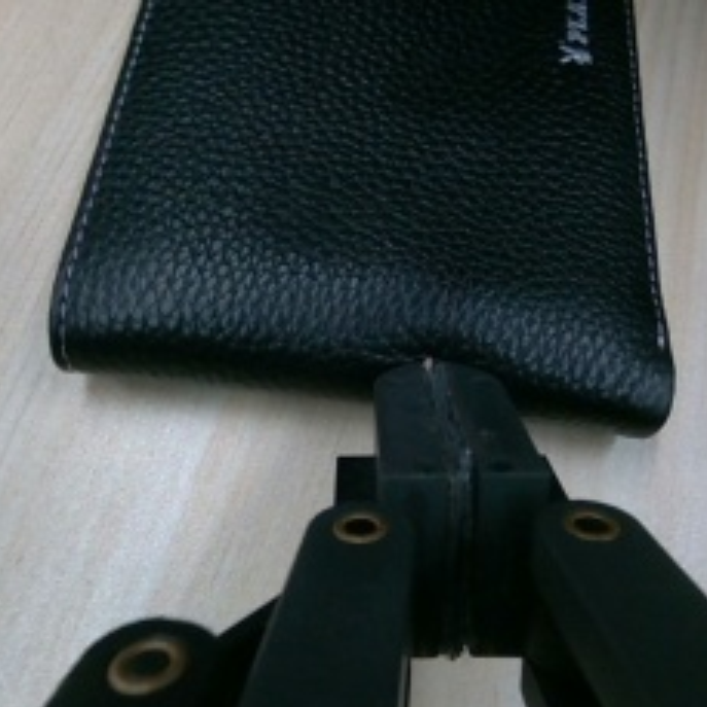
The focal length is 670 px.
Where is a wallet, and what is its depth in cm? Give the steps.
Position in the image: (368, 208)
Edges: (75, 217), (649, 217)
Span in pixels = 649 - 75 = 574 px
Physical span: about 10.1 cm
Distance = focal length * physical span / span in pixels = 670 * 10.1 / 574 = 11.8 cm
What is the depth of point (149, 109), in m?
0.121
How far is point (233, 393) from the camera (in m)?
0.119
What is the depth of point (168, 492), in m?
0.112
